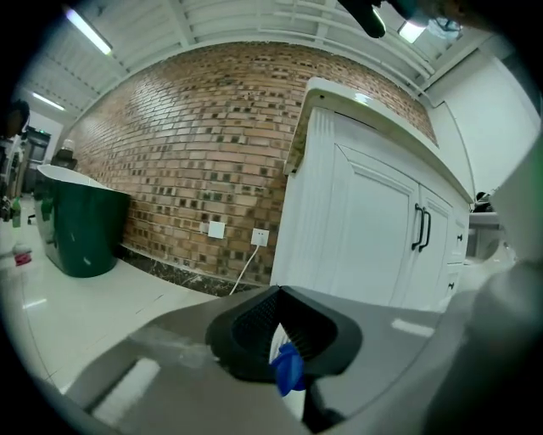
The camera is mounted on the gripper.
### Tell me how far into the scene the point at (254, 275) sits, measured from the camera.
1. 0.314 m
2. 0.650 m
2

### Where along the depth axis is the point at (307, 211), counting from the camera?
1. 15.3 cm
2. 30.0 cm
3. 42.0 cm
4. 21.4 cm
4

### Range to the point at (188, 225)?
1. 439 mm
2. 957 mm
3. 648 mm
3

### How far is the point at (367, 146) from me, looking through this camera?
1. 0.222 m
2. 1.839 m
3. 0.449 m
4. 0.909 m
1

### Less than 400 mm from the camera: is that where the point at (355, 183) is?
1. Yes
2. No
1

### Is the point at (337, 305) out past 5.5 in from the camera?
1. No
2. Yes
1

